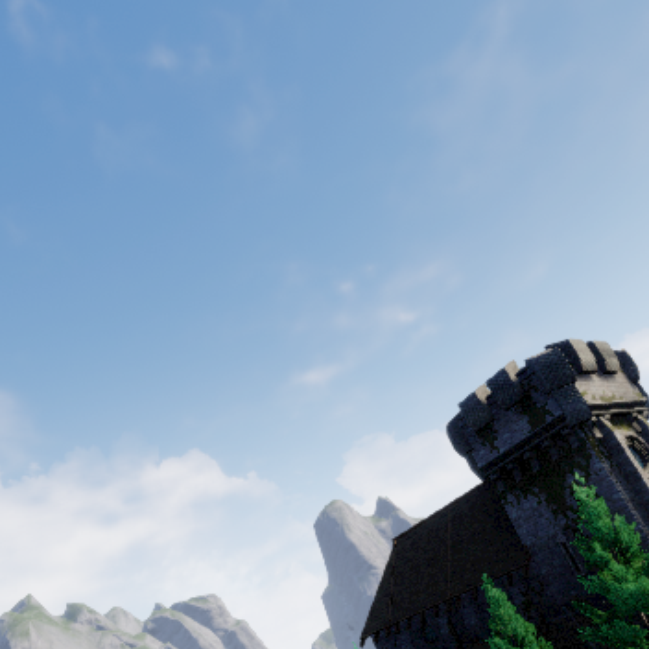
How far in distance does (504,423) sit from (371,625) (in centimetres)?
1806

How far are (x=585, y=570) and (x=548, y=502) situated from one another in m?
3.53

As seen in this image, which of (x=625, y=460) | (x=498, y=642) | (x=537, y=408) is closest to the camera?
(x=498, y=642)

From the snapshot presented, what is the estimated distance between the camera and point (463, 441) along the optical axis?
32.6m

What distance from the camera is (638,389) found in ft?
106

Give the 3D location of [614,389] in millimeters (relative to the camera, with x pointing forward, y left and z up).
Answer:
(31012, -14538, -3761)

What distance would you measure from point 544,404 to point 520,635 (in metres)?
11.0

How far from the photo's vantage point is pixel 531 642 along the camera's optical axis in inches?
912

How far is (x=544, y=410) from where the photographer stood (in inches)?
1153

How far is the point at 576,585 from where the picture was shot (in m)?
27.7

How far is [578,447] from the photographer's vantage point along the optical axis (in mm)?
28348

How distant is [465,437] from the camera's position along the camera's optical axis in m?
32.7

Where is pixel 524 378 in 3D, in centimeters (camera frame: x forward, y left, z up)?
(3022, -982, -312)

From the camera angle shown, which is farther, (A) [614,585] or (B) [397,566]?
(B) [397,566]

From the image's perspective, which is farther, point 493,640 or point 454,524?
point 454,524

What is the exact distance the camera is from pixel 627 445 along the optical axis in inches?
1174

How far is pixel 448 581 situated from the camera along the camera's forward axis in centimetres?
3353

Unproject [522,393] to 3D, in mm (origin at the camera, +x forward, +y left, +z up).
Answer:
(30063, -9732, -3843)

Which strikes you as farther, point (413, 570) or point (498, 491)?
point (413, 570)

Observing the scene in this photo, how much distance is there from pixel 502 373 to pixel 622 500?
801 cm

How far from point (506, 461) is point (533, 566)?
5522mm

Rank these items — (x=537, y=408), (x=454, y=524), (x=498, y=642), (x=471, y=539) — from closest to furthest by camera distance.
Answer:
1. (x=498, y=642)
2. (x=537, y=408)
3. (x=471, y=539)
4. (x=454, y=524)

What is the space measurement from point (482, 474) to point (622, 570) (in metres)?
11.7
